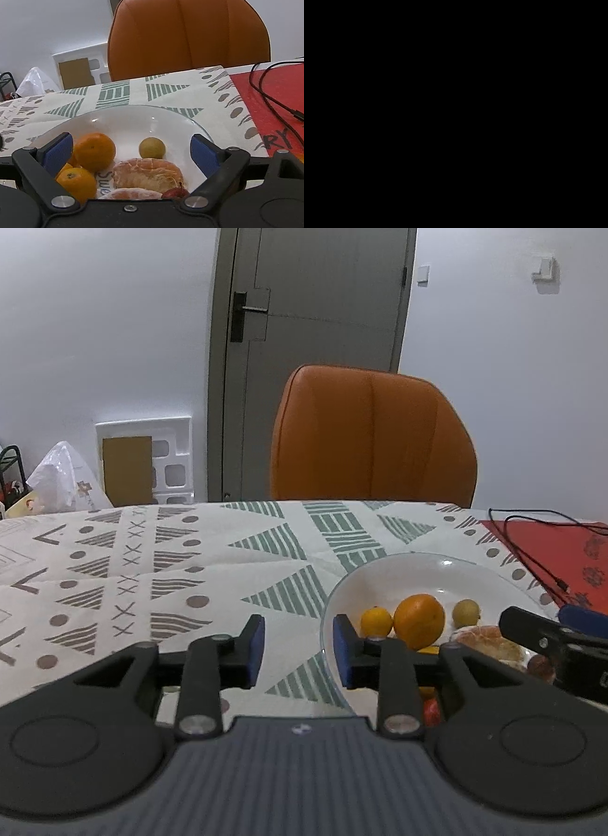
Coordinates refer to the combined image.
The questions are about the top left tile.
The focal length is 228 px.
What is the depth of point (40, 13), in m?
1.579
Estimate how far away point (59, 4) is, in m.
1.547
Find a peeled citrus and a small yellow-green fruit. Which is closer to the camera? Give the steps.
Peeled citrus: at (148, 173), depth ≈ 19.2 cm
Small yellow-green fruit: at (152, 148), depth ≈ 21.8 cm
Comparison: 19.2 < 21.8
Closer to the camera: peeled citrus
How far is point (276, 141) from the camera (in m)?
0.213
